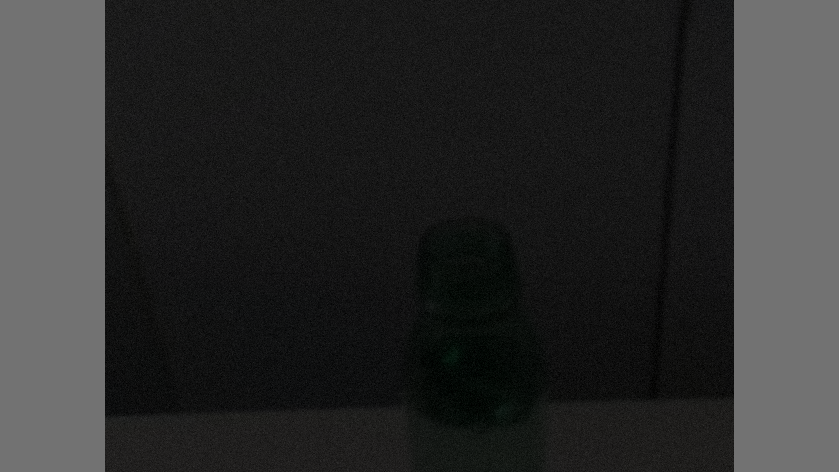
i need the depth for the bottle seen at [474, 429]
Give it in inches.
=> 15.2 inches
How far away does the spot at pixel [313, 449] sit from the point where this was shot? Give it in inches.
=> 24.0 inches
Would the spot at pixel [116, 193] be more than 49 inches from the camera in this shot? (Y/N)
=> N
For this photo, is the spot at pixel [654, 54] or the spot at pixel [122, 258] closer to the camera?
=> the spot at pixel [654, 54]
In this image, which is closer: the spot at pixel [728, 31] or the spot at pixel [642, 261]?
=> the spot at pixel [728, 31]
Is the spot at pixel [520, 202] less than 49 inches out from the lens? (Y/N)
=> Y
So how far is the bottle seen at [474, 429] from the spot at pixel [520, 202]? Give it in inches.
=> 14.7 inches
